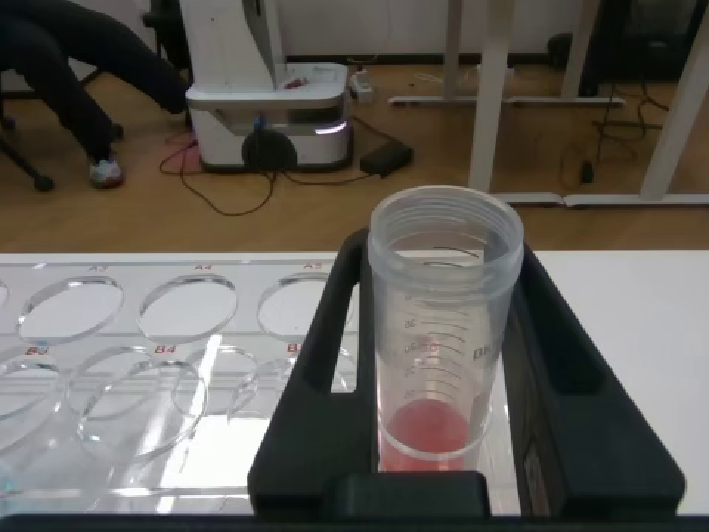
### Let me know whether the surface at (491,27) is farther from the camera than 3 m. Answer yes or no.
no

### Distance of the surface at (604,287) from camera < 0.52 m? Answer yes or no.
yes

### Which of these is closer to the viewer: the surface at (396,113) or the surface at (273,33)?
the surface at (273,33)

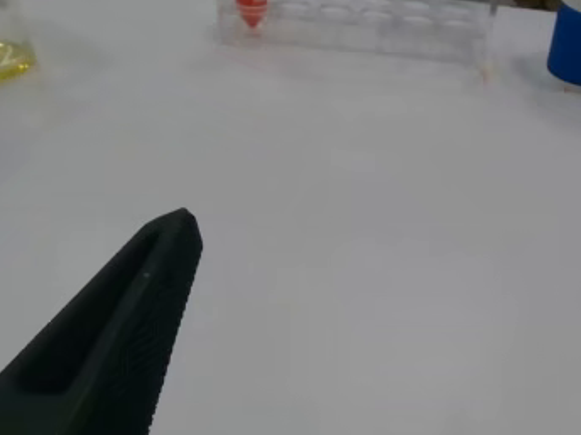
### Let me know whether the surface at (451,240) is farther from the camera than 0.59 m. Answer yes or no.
no

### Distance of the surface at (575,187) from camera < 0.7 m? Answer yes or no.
yes

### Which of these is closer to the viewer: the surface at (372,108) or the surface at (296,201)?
the surface at (296,201)

